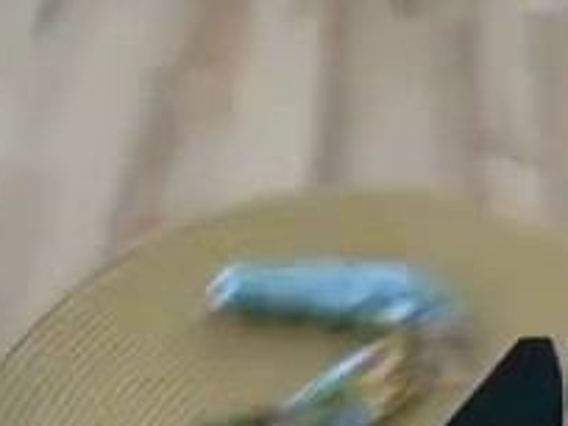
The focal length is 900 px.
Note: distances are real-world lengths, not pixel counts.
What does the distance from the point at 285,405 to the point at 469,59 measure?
0.257m

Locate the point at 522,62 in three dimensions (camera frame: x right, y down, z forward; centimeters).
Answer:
(15.1, -9.6, 55.8)

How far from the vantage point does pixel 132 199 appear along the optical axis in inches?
20.25

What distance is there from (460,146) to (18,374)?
0.261 meters

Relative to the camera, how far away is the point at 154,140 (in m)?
0.536

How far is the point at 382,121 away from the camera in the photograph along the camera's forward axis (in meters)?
0.536

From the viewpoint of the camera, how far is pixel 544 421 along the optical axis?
78mm

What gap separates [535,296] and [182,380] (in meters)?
0.182

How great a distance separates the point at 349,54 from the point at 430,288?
7.11 inches

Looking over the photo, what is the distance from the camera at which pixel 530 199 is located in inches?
19.63

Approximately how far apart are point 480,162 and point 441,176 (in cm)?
2.5

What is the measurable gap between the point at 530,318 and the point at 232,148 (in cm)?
19.5

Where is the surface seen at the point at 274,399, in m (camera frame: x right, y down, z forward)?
(-0.003, 0.089, 0.441)

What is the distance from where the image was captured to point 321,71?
0.562m

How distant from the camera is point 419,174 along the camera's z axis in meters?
0.513

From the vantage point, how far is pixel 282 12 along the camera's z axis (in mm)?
591

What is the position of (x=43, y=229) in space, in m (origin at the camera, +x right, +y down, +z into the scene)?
(-0.121, 0.009, 0.507)

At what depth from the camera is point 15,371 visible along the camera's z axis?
1.506ft
